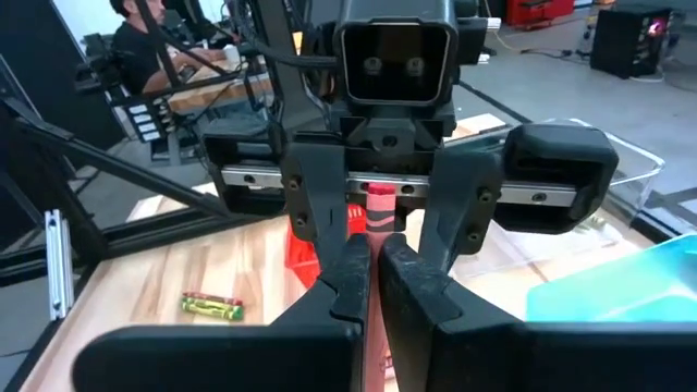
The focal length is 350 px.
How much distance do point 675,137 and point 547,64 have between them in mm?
1724

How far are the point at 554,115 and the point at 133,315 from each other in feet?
9.222

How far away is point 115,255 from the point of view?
56.2cm

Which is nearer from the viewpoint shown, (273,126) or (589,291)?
(273,126)

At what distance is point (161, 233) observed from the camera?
571mm

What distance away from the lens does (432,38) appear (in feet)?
0.451

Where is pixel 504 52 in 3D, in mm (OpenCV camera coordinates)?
(1818, -1600, 4021)

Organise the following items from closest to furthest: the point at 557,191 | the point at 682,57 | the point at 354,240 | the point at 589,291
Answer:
the point at 354,240 < the point at 557,191 < the point at 589,291 < the point at 682,57

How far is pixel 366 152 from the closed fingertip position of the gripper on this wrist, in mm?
69

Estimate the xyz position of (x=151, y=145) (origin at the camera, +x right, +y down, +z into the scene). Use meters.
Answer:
(-1.036, -0.250, 1.869)

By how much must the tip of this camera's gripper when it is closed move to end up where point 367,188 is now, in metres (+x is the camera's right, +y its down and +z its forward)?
(0.000, -0.020, 0.061)

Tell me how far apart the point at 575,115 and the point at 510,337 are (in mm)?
2946

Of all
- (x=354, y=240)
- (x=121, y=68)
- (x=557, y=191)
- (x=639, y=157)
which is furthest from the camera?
(x=121, y=68)

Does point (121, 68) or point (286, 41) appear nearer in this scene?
point (286, 41)

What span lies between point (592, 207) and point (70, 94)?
3.819 meters

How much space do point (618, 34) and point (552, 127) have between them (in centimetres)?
355.5

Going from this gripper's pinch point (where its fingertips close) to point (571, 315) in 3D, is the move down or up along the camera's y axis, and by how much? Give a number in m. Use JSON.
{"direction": "down", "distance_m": 0.094}

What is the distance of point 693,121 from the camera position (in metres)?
2.119

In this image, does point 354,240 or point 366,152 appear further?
point 366,152

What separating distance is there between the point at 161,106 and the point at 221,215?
123.0cm

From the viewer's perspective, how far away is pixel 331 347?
3.4cm

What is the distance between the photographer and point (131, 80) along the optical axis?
1515 mm

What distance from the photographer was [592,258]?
38.8 centimetres

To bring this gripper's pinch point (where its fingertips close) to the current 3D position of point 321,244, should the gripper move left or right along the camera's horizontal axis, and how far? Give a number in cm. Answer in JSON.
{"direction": "left", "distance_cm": 2.0}

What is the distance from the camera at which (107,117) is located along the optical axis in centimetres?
327.2

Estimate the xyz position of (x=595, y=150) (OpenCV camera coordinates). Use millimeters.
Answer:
(100, -17, 140)

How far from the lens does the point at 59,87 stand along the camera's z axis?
2.878 meters
